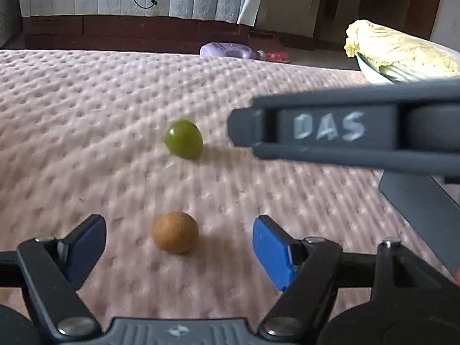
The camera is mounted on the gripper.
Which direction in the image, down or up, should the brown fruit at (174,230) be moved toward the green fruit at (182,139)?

up

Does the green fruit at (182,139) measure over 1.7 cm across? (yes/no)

Yes.

